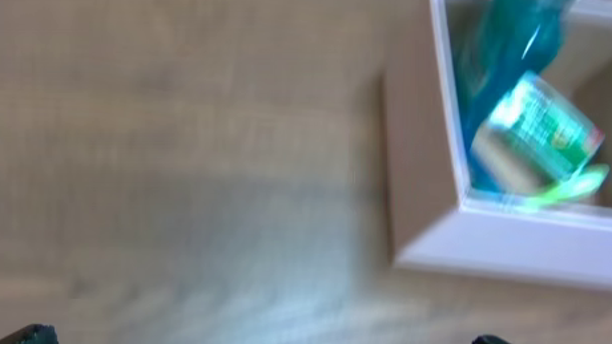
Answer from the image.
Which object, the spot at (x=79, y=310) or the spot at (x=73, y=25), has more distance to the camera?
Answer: The spot at (x=73, y=25)
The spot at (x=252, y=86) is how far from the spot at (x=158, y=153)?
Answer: 101 mm
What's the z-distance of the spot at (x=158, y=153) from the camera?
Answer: 328 mm
